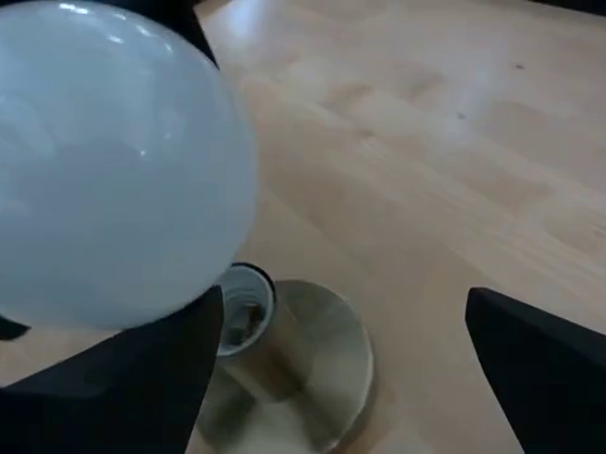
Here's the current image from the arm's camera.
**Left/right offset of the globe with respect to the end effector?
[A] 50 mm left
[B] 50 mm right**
A

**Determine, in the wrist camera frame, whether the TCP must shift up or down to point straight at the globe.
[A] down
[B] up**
B

